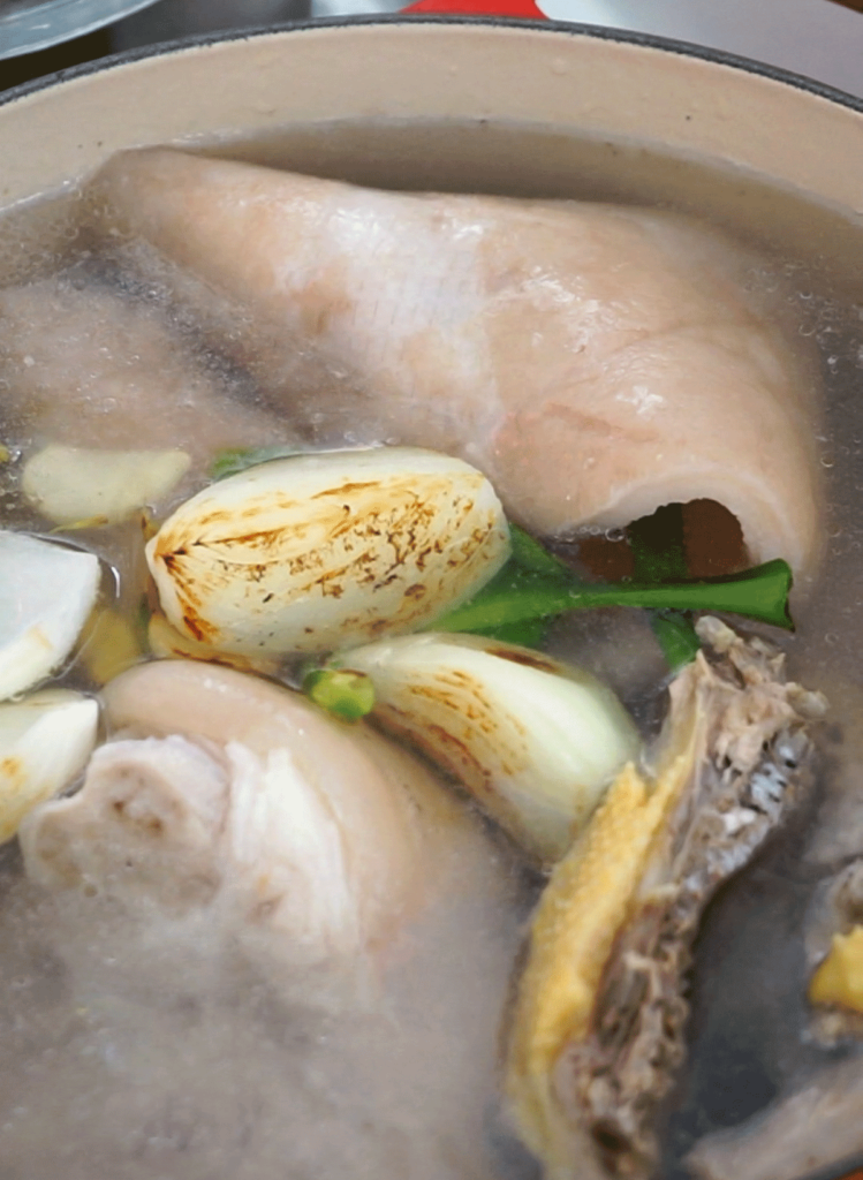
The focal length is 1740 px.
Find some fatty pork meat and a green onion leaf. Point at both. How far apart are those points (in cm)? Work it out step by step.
Fatty pork meat: at (505, 339), depth ≈ 38.0 cm
Green onion leaf: at (575, 595), depth ≈ 35.9 cm
Difference in the image plane ≈ 5.8 cm
Depth difference = 38.0 - 35.9 = 2.1 cm
Total distance = √(difference in the image plane² + depth difference²) = √(5.8² + 2.1²) = 6.2 cm
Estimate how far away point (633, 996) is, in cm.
29.7
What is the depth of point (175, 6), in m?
0.493
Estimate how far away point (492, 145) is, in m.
0.441
